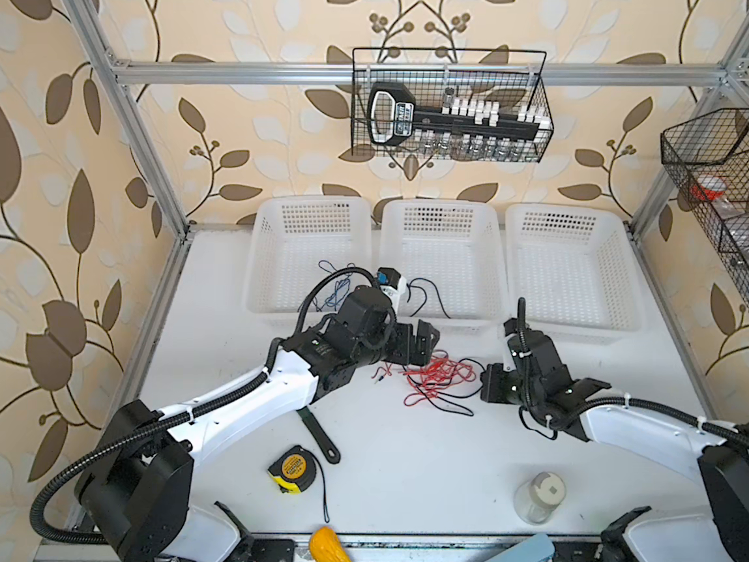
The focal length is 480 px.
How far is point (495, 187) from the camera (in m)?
1.172
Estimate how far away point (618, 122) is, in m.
1.031
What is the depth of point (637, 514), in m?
0.675
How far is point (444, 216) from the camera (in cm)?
114.9
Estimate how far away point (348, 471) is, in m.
0.854
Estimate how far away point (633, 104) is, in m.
0.996
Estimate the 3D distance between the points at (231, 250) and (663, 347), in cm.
101.2
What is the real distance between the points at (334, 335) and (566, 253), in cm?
74.4
